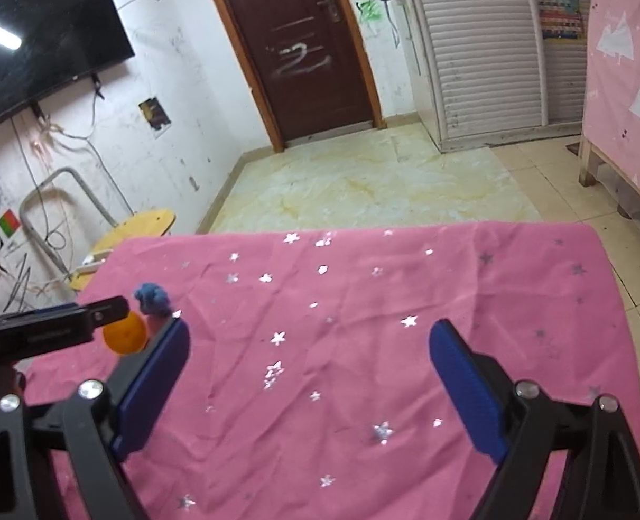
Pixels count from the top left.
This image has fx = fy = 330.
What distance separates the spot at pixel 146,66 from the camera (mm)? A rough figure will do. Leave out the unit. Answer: 1411
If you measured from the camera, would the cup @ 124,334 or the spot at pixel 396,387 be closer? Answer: spot at pixel 396,387
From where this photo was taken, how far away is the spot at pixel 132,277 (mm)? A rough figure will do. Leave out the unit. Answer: 347
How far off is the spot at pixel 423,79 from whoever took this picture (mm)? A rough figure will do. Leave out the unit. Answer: 1601
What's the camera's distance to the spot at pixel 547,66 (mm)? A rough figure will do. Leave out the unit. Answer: 1317
